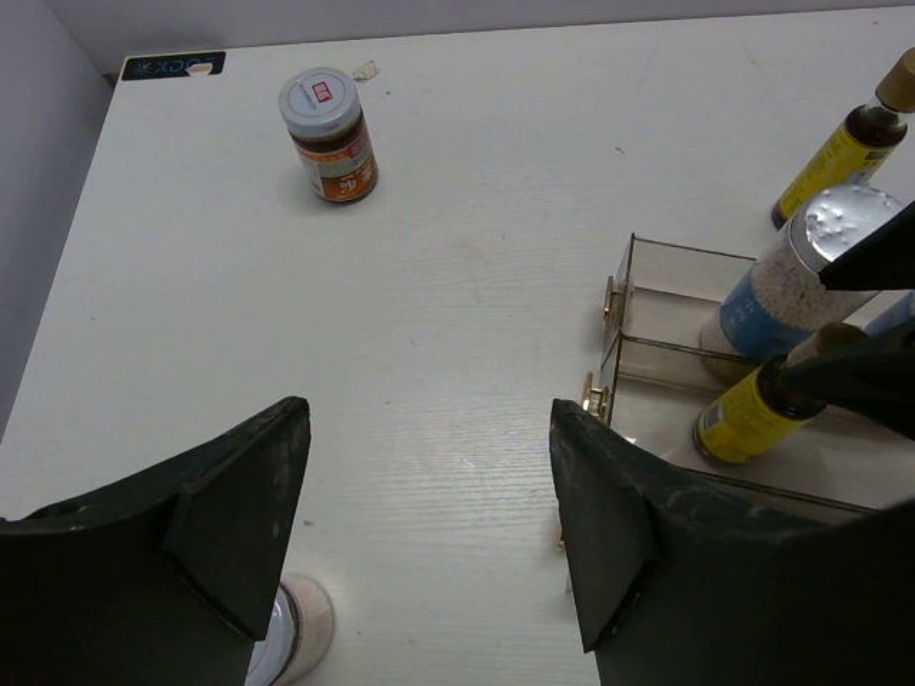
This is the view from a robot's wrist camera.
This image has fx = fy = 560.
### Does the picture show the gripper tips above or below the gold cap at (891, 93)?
below

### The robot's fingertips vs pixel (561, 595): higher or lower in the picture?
higher

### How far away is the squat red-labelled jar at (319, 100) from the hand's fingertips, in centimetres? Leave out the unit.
35.6

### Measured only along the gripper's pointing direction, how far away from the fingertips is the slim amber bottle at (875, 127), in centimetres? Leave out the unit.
25.7

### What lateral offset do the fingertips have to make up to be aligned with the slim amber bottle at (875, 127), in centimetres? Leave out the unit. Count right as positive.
28.0

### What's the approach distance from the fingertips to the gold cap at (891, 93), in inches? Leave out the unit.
10.1

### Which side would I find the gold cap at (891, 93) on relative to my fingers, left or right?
right

